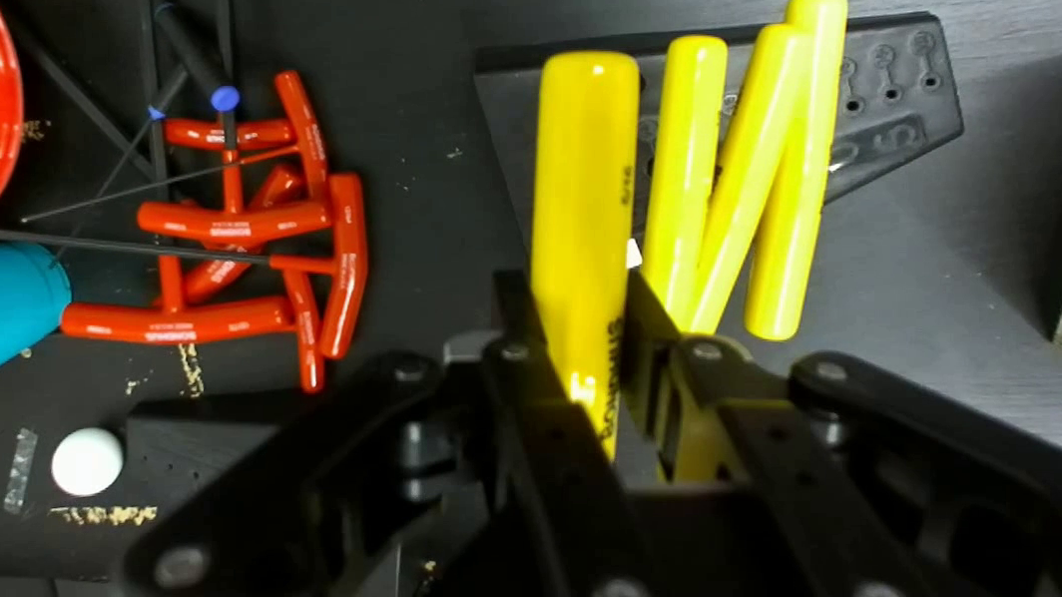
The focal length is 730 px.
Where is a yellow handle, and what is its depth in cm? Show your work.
Pixel: (589, 99)
Opposite edges: (531, 250), (624, 256)
Span in the image = √((624 - 531)² + (256 - 250)²) = 93 px
Real span ≈ 1.9 cm
Depth = focal length × real span / span in the image = 730 × 1.9 / 93 = 14.9 cm
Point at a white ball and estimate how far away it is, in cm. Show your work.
Pixel: (88, 460)
Opposite edges: (79, 430), (94, 493)
Span in the image = √((94 - 79)² + (493 - 430)²) = 65 px
Real span ≈ 4.0 cm
Depth = focal length × real span / span in the image = 730 × 4.0 / 65 = 44.9 cm
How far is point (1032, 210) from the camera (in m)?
0.322
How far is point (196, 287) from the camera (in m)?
0.405
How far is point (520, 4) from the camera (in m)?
0.355
